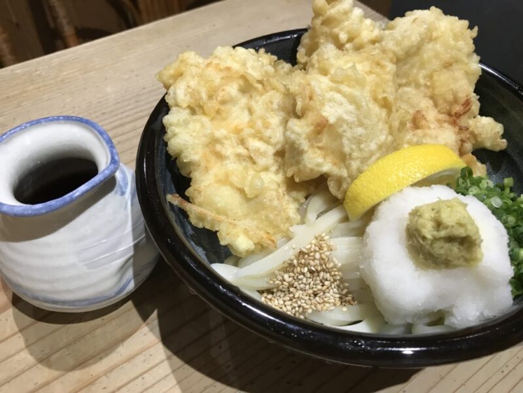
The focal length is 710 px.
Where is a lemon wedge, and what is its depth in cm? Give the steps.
Pixel: (401, 175)
Edge pixels: (343, 202), (454, 152)
Span in the image = sqrt((454 - 343)**2 + (202 - 152)**2) = 122 px
True span ~ 5.8 cm
Depth = focal length * true span / span in the image = 710 * 5.8 / 122 = 33.8 cm
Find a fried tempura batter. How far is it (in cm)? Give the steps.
Pixel: (233, 143)
Edge pixels: (215, 51), (254, 249)
Span in the image = sqrt((254 - 215)**2 + (249 - 51)**2) = 202 px
True span ~ 10.4 cm
Depth = focal length * true span / span in the image = 710 * 10.4 / 202 = 36.6 cm
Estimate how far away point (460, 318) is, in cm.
31.4
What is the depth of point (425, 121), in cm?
37.7
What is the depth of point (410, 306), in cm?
31.3
